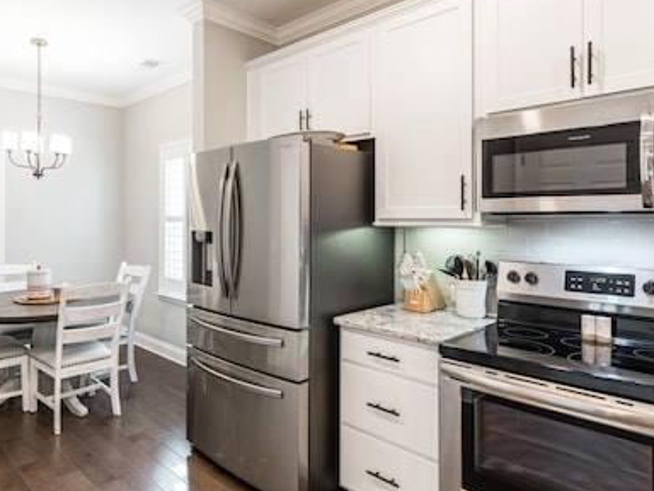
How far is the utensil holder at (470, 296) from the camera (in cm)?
238.5
